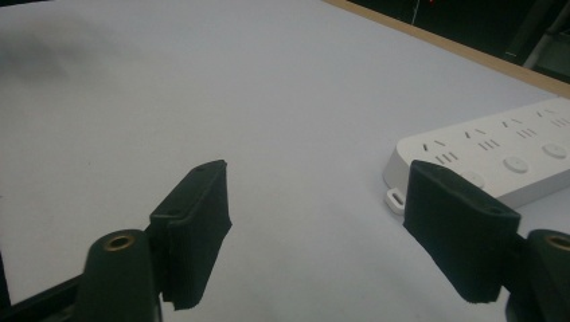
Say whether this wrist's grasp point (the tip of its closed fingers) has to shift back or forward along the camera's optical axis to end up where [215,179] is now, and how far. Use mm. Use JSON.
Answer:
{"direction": "back", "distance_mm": 26}

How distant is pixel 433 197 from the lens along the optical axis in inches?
3.35

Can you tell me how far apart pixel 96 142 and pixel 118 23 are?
26.4cm

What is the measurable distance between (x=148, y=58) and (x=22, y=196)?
0.680ft

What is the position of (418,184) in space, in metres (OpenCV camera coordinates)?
(0.042, 0.008, 0.092)

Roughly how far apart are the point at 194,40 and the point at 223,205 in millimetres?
353

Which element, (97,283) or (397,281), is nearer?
(97,283)

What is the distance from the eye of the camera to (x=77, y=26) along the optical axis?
0.393 metres

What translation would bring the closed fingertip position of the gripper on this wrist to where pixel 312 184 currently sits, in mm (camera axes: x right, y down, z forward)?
(12, 11, 106)

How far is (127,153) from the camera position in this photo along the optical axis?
0.751 ft

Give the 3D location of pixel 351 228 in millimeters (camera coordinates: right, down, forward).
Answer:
(44, 45, 193)

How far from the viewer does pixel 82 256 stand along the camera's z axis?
0.168 m

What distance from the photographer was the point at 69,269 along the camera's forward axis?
0.162 meters

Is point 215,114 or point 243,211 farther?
point 215,114

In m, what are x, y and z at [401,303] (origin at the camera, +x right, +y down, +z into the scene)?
(0.064, 0.079, 0.160)

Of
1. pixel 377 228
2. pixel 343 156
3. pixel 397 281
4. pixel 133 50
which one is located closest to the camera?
pixel 397 281

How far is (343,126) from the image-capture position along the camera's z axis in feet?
0.889

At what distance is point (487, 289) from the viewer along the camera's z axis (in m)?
0.071

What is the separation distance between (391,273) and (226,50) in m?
0.318

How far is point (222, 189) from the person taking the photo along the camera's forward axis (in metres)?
0.093

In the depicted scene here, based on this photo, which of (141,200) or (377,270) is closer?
(377,270)

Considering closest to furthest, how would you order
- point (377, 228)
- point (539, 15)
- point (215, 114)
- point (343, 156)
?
point (377, 228) < point (343, 156) < point (215, 114) < point (539, 15)

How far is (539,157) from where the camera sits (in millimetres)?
207

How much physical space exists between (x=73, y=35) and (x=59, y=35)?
1.5cm

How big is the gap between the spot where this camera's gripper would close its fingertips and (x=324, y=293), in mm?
85

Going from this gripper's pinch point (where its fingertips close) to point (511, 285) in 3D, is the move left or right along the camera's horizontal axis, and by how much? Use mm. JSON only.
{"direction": "right", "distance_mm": 43}

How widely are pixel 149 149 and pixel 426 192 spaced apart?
0.691ft
